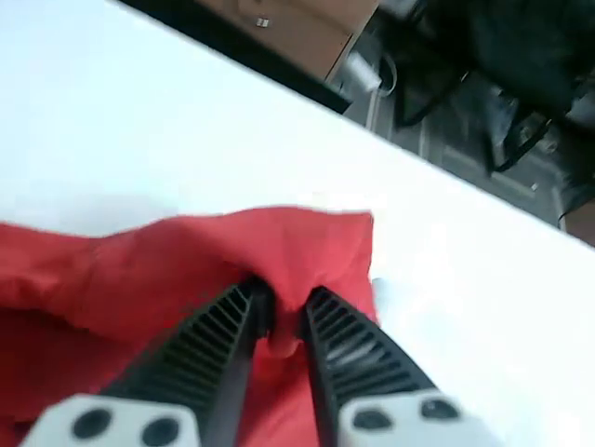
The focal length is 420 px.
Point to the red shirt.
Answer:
(187, 270)

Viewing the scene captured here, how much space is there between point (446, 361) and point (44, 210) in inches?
9.34

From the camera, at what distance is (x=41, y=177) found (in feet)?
0.80

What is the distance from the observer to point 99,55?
30.8cm

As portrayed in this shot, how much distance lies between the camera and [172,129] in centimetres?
29.9

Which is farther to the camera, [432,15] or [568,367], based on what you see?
[432,15]

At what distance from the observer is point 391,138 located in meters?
1.55

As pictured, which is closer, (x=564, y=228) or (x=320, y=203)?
(x=320, y=203)

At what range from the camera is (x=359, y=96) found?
1610 mm

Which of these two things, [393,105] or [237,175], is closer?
[237,175]

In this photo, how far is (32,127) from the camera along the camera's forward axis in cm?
25.8

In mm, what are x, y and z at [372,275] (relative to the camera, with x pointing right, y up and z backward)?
(48, -37, -301)

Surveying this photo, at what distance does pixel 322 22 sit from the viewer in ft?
3.50

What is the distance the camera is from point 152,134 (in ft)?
0.95

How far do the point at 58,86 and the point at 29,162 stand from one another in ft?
0.22

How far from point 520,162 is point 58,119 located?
6.180 ft

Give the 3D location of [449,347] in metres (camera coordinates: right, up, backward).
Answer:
(0.079, -0.068, -0.232)

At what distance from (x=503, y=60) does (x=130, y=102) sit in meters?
1.31
